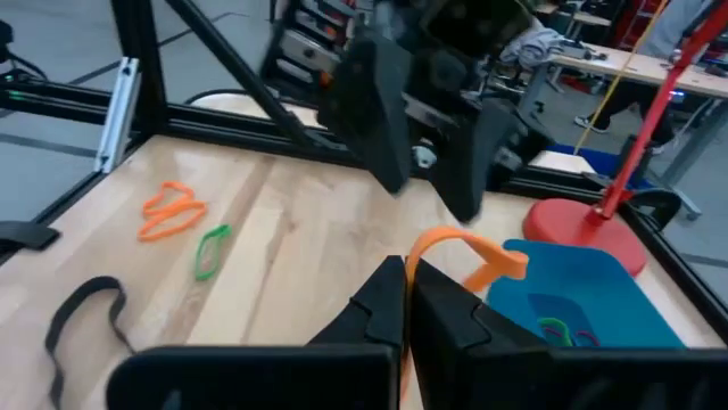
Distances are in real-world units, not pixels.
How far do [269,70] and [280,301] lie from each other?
21.6cm

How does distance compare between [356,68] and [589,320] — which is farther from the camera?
[589,320]

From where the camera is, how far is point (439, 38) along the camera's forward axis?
21.6 centimetres

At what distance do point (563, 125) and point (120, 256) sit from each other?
3103 millimetres

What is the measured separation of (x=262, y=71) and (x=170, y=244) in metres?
0.246

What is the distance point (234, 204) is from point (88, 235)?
147 mm

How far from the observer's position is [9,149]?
176.0 cm

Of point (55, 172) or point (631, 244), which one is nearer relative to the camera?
point (631, 244)

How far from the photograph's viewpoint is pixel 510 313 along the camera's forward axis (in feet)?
1.100

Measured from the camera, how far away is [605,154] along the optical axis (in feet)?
7.723

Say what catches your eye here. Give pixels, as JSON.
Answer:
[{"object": "orange band", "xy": [427, 242]}]

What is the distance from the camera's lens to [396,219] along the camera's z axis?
1.549 ft

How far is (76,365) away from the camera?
0.889 feet

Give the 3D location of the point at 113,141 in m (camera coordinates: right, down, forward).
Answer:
(-0.316, -0.081, 0.458)

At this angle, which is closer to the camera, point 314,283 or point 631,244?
point 314,283

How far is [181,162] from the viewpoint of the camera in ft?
1.620

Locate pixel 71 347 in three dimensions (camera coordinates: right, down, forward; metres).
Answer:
(-0.226, 0.108, 0.280)

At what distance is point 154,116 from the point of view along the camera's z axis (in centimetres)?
52.0
